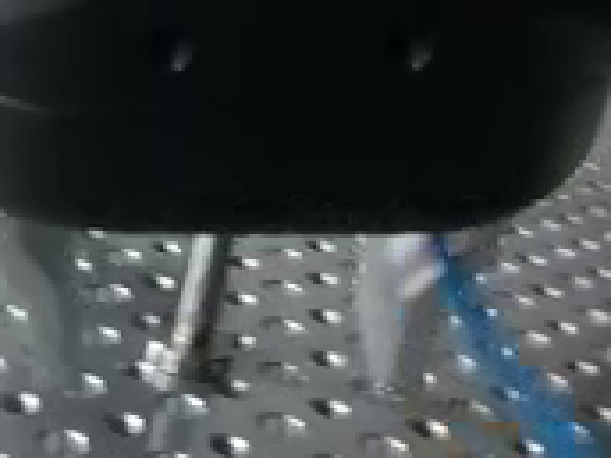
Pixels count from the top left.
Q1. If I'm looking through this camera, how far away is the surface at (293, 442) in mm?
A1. 204

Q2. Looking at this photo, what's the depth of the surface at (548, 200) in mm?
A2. 369

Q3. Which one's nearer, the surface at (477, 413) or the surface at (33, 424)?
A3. surface at (33, 424)

